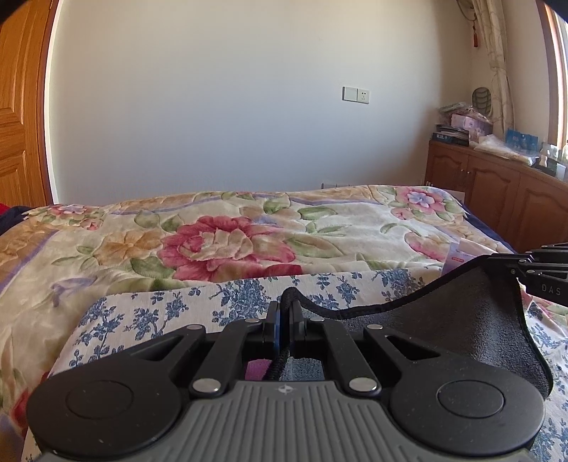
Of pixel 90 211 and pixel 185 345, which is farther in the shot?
pixel 90 211

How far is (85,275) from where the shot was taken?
0.37 m

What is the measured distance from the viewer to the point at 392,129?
4.781ft

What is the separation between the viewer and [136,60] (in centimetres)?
101.1

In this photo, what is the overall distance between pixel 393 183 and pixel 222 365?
1764 mm

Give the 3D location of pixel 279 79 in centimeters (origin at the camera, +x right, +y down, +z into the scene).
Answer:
(-3.8, -90.9, 123.4)

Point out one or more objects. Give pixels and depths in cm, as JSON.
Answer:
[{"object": "grey towel", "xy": [462, 320], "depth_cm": 18.9}, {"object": "blue-floral sheet", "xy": [149, 316], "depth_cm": 28.3}, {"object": "big rose-pattern blanket", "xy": [227, 245], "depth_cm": 50.3}]

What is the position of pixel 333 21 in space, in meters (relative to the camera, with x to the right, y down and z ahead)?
(0.268, -1.300, 1.100)

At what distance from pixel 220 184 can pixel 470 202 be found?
1.44 meters

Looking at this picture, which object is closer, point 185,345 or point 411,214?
point 185,345

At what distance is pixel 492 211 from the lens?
1.07 m

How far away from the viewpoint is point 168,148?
1.29 metres

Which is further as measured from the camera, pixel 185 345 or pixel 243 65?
pixel 243 65

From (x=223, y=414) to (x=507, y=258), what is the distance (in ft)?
0.88

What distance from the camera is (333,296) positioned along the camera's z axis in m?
0.34

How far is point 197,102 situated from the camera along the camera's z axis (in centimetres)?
121.5

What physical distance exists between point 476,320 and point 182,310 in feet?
1.05

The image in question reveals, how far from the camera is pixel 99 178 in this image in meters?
1.26
